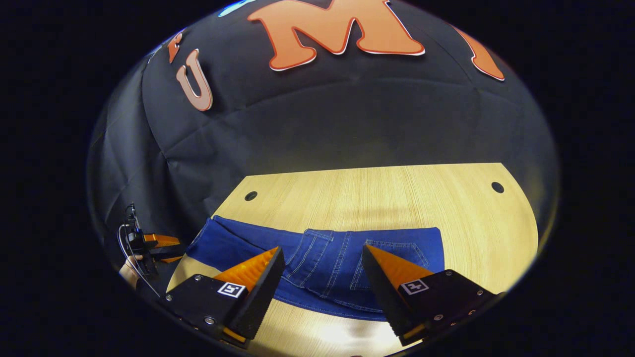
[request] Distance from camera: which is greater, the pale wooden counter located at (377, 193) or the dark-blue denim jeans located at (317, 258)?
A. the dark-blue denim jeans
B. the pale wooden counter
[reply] B. the pale wooden counter
